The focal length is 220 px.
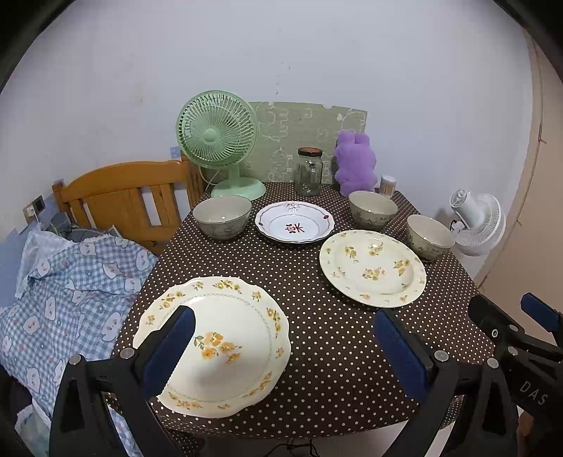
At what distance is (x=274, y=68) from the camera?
0.495 metres

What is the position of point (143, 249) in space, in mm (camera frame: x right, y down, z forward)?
(-574, 19, 752)

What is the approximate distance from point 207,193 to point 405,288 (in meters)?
0.603

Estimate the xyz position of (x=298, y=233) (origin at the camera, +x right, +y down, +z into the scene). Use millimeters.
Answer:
(31, -24, 469)

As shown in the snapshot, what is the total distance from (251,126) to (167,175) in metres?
0.408

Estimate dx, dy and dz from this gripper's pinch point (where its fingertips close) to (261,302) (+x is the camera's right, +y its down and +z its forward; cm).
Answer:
(-3.1, 4.5, 16.4)

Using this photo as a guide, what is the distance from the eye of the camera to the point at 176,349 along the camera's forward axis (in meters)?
0.081

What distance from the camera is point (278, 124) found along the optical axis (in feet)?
2.018

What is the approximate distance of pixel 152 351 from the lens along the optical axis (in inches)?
2.55

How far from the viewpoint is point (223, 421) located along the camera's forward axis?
17.9 centimetres

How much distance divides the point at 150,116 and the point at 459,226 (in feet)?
4.038

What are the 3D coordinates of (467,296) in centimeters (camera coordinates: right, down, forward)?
(38.0, 10.7, 32.0)

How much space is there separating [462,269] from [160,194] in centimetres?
99.1

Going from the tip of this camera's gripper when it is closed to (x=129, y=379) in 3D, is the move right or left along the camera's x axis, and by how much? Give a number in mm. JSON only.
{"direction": "left", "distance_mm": 52}

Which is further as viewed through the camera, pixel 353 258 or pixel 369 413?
pixel 353 258

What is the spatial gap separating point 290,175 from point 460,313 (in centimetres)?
64.6

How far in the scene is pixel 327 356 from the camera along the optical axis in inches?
10.05

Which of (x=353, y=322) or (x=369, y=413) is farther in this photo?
(x=353, y=322)

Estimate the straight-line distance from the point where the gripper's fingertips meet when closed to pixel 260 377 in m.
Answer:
0.148

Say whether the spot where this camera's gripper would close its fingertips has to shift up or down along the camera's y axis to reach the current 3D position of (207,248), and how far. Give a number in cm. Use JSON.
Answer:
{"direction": "up", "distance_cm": 2.7}

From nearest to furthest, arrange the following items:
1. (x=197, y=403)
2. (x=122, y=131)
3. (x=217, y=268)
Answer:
(x=197, y=403) < (x=217, y=268) < (x=122, y=131)

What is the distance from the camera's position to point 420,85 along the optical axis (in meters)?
0.484

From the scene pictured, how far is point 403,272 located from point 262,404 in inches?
12.80

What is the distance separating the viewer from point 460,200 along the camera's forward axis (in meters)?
0.594

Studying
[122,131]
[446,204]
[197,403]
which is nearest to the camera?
[197,403]

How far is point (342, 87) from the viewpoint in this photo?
52.9 centimetres

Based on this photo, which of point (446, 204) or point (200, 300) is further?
point (446, 204)
